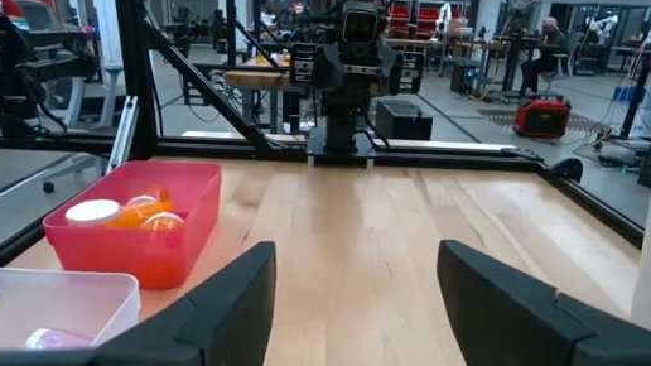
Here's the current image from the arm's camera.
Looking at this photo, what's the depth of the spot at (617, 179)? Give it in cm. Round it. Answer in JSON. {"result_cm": 312}
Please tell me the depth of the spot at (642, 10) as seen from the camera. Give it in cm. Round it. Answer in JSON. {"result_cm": 407}
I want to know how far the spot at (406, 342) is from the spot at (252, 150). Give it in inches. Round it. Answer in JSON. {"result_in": 20}
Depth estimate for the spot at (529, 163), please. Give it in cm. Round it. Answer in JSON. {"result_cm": 77}
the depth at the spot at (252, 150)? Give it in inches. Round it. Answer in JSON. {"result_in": 30}
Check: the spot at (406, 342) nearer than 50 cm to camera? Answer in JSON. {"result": true}
